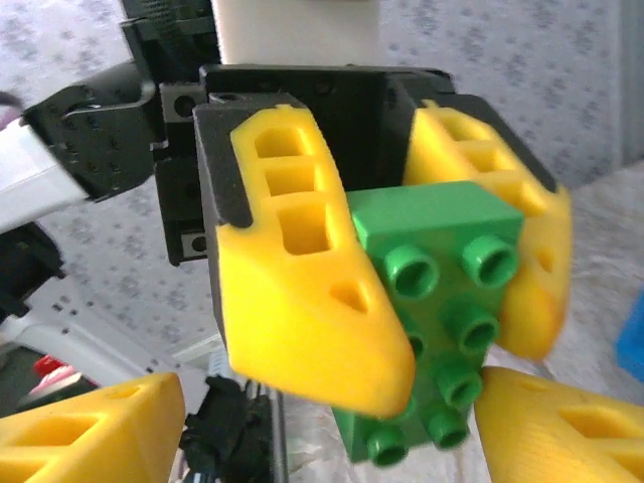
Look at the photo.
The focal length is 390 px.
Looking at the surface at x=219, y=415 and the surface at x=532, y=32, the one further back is the surface at x=532, y=32.
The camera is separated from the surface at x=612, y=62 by 25 in.
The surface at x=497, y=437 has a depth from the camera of 3 in.
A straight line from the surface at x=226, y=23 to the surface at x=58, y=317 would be 13 in long.
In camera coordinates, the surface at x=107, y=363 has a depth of 15 in.
